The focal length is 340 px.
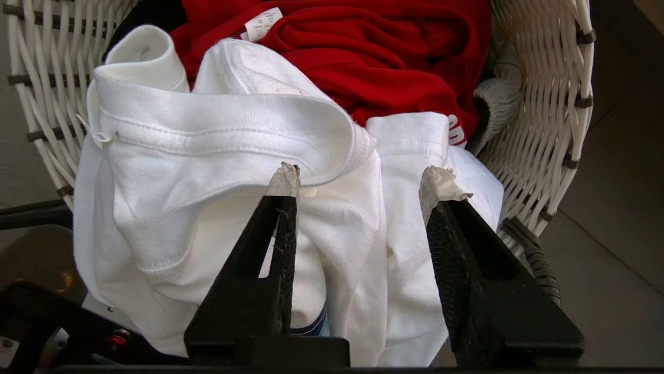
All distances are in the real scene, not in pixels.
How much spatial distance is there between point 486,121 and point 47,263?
464 mm

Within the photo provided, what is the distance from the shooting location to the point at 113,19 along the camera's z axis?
26.0 centimetres

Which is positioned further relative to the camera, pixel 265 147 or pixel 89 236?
pixel 89 236

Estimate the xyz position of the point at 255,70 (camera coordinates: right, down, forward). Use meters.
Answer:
(-0.038, -0.058, 0.163)

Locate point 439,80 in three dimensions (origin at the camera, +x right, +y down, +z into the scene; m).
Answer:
(0.070, -0.072, 0.222)

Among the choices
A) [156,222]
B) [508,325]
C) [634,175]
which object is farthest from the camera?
[634,175]

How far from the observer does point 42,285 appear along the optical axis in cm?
37.1

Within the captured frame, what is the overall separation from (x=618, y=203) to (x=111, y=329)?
82.1 centimetres

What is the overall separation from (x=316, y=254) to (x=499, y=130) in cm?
20.0

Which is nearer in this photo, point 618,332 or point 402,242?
point 402,242

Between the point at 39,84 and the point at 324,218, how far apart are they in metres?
0.220

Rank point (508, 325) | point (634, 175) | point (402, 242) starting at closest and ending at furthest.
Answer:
point (508, 325) → point (402, 242) → point (634, 175)

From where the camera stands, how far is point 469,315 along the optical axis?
0.074 meters

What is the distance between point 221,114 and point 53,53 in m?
0.192

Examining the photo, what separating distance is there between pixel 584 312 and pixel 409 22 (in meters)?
0.721

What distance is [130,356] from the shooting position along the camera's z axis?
395mm

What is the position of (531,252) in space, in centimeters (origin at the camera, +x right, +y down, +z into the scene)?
(13.7, 4.4, 22.9)

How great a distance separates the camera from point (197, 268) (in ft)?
0.421

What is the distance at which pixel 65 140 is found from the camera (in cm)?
23.9

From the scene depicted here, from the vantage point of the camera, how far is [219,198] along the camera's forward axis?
122 mm

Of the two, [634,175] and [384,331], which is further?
[634,175]

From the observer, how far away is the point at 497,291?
0.069 meters

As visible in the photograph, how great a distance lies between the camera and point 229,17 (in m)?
0.205
